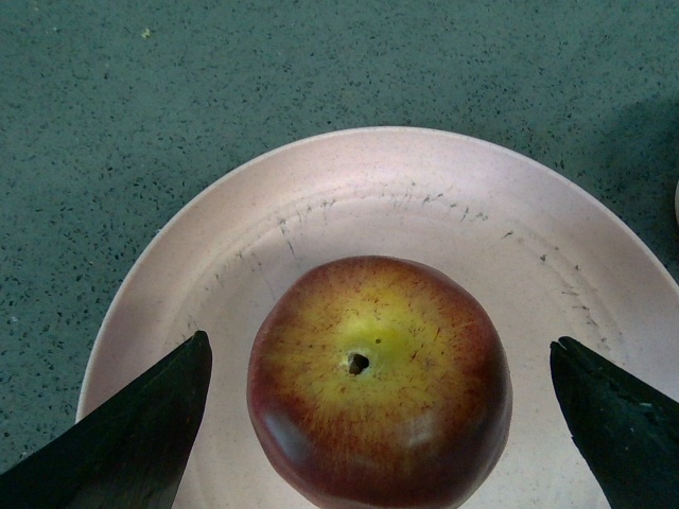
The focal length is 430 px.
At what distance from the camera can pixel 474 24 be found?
262 mm

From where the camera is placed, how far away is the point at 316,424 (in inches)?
3.76

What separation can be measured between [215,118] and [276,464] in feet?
0.607

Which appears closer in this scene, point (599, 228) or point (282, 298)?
point (282, 298)

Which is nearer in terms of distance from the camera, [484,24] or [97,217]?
[97,217]

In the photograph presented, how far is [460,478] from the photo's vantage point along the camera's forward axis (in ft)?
0.309

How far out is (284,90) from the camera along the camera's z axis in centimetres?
23.6

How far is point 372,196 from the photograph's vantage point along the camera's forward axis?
19.8 centimetres

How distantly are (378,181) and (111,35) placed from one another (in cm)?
19.6

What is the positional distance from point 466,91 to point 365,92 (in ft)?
0.187

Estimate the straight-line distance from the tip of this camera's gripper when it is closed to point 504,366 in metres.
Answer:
0.035

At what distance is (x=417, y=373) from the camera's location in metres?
0.098

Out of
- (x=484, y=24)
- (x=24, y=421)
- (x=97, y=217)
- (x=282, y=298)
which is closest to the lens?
(x=282, y=298)

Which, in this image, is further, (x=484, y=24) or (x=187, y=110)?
(x=484, y=24)

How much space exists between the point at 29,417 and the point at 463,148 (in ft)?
0.686

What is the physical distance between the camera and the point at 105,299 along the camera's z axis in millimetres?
185

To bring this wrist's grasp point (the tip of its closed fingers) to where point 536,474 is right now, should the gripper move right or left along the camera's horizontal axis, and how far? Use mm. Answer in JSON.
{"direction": "right", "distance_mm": 63}

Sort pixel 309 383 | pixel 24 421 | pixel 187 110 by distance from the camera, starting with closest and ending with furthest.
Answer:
pixel 309 383
pixel 24 421
pixel 187 110

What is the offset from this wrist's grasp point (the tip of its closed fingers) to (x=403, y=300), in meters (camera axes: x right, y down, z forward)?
(0.008, -0.011, 0.006)

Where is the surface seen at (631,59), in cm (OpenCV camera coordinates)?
(17.4, -11.9, 24.9)

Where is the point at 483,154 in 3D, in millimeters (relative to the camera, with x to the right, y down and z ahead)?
(63, -47, 185)

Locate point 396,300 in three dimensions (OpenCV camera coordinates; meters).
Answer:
(0.015, 0.010, 0.108)

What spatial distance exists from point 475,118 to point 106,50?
0.220m

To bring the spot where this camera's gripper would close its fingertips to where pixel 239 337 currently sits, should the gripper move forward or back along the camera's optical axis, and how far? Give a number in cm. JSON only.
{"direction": "forward", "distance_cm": 7.4}

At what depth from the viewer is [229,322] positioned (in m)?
0.178

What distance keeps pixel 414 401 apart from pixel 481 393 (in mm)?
17

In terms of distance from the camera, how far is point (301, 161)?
190 mm
